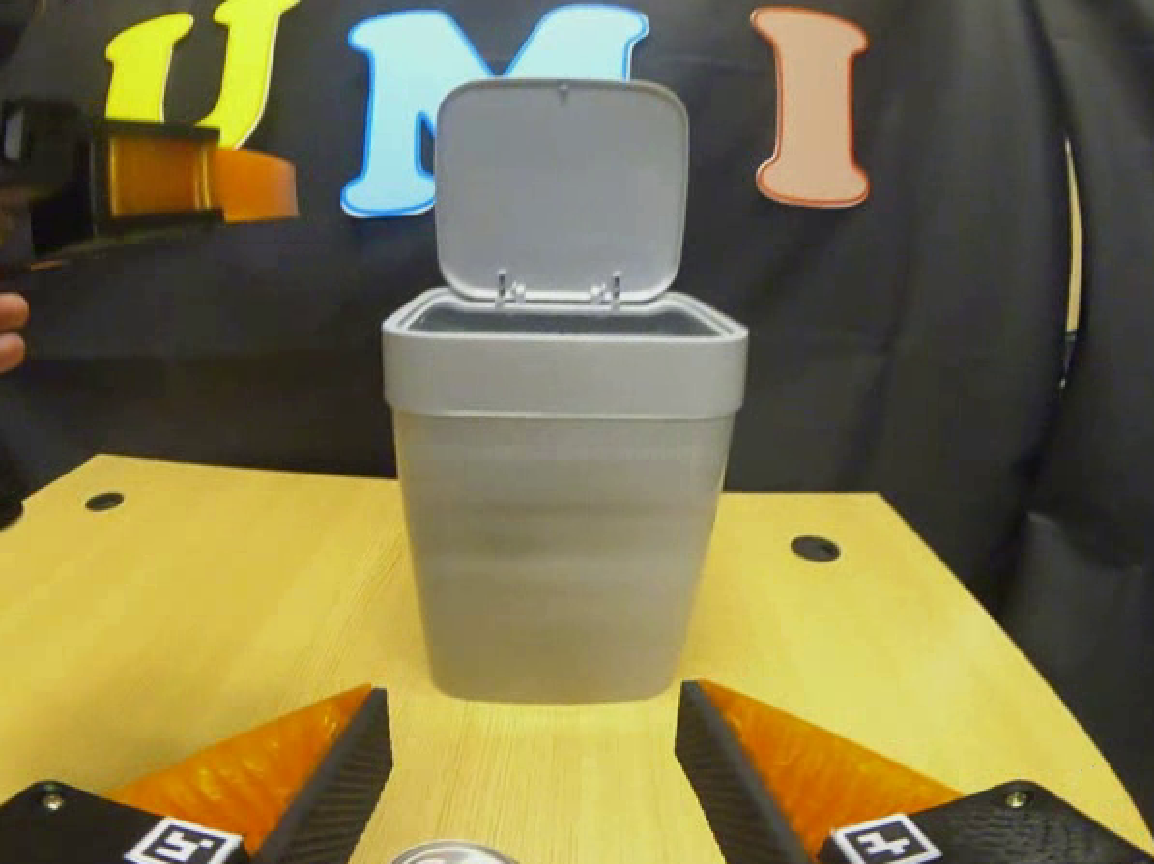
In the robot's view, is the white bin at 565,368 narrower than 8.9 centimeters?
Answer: no
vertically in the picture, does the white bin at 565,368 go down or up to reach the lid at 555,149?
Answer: up
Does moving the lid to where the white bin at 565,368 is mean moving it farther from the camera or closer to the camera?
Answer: closer
